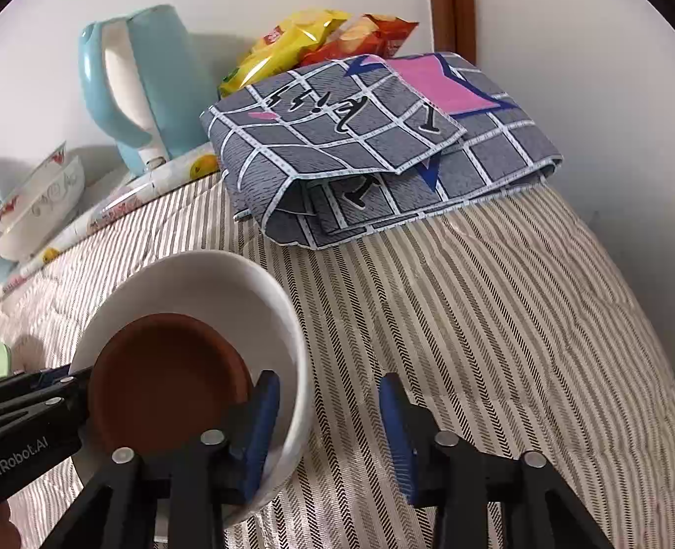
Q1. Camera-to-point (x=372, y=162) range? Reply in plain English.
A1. The depth of point (x=372, y=162) is 19.8 centimeters.

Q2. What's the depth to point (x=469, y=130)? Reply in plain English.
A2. The camera is separated from point (x=469, y=130) by 21.0 centimeters.

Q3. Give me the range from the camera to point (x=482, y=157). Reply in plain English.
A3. The z-distance from the camera to point (x=482, y=157) is 20.5 centimeters.

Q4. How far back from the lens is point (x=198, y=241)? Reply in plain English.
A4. The z-distance from the camera to point (x=198, y=241) is 22.4 centimeters.

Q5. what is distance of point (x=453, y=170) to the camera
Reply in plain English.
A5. The range from the camera to point (x=453, y=170) is 21.0 centimeters.

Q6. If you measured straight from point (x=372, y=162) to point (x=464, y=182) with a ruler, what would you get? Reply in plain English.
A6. The Euclidean distance from point (x=372, y=162) to point (x=464, y=182) measures 7.2 centimeters.

